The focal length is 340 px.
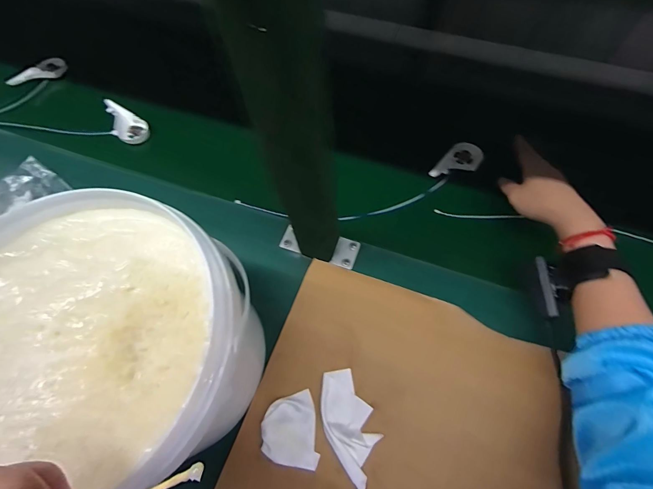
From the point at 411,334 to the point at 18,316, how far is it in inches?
14.15

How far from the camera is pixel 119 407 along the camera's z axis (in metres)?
0.222

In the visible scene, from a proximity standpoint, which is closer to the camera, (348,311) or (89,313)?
(89,313)

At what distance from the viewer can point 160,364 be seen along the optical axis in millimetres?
241

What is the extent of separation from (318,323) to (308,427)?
0.110 meters

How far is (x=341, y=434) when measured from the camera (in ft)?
1.105

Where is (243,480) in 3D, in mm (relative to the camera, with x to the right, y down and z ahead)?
(-84, 238, 337)

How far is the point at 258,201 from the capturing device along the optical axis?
64.9cm

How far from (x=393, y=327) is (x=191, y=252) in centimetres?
24.2

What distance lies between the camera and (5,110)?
592 millimetres

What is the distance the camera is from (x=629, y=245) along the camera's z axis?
50.8cm

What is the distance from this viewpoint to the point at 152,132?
56.5cm

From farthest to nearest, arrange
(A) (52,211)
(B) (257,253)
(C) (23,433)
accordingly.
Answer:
(B) (257,253), (A) (52,211), (C) (23,433)

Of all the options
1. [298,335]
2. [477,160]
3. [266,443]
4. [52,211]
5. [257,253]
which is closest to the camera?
[52,211]

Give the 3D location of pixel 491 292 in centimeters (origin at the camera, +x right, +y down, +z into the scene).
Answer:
(20.4, 5.9, 41.0)

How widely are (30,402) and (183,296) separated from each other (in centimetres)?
11.0

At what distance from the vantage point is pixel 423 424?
367 mm

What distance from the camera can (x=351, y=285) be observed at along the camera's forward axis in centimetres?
40.8

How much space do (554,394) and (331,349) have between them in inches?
9.32

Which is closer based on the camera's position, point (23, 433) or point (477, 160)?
point (23, 433)

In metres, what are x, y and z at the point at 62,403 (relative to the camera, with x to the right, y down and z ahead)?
(-0.169, 0.102, 0.217)

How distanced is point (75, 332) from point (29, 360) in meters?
0.032

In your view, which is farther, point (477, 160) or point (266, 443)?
point (477, 160)
